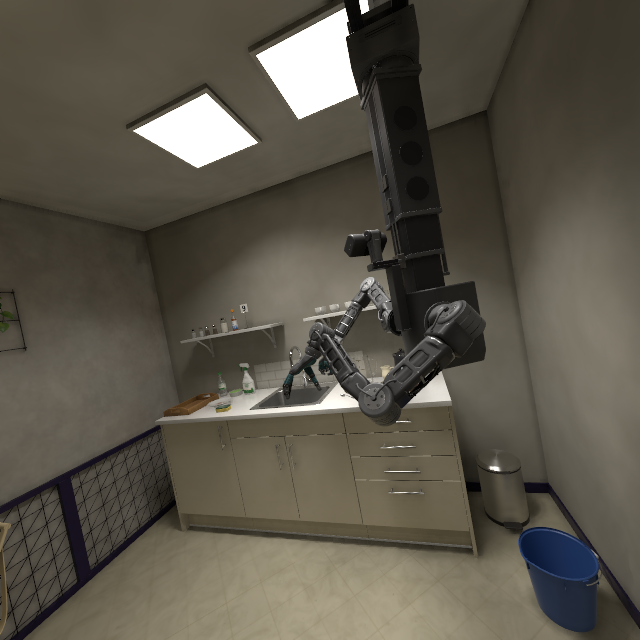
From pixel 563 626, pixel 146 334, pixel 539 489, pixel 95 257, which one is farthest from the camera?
pixel 146 334

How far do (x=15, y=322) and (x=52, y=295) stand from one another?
28.8 centimetres

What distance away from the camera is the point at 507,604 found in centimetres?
135.3

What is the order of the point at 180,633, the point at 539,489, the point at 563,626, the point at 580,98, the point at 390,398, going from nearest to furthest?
the point at 390,398
the point at 580,98
the point at 563,626
the point at 180,633
the point at 539,489

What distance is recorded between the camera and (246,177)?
2200mm

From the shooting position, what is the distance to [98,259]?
2.407 metres

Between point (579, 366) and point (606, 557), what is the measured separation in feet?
3.046

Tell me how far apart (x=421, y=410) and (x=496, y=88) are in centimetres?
190.4

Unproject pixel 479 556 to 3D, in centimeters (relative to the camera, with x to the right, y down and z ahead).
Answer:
(88.7, 131.5, 161.5)

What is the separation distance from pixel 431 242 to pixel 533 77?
0.985 m

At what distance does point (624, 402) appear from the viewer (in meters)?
1.040

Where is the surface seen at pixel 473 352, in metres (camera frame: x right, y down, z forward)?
(0.489, 0.104, 0.925)

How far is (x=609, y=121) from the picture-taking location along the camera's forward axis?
0.880 meters

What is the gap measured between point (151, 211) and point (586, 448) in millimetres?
3287

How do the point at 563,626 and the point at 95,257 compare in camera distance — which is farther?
the point at 95,257

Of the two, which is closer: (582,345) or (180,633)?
(582,345)

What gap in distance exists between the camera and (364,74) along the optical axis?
3.335 ft

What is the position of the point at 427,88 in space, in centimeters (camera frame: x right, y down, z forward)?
(59.3, -127.6, 160.1)

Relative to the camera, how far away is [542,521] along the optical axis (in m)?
1.764

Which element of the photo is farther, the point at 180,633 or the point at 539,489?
the point at 539,489

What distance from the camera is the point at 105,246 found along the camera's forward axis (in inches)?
97.68

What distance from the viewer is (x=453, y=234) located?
2.027 metres

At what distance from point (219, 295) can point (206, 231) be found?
1.949 ft
